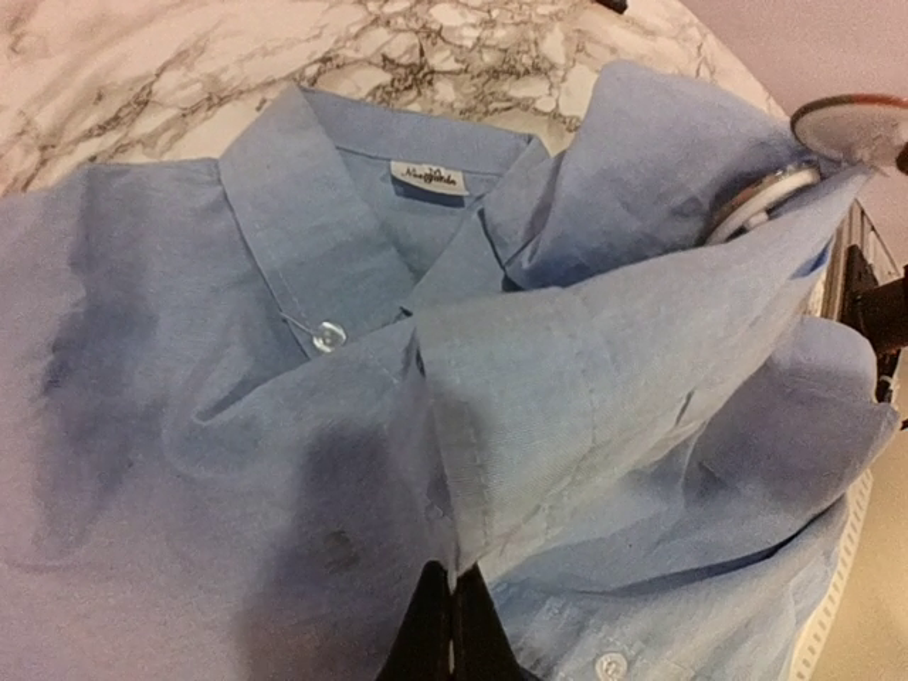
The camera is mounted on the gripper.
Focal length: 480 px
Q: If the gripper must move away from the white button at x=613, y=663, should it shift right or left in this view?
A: Left.
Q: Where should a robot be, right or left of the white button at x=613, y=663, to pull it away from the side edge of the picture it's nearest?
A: Left.
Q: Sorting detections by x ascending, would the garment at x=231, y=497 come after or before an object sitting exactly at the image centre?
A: Before.
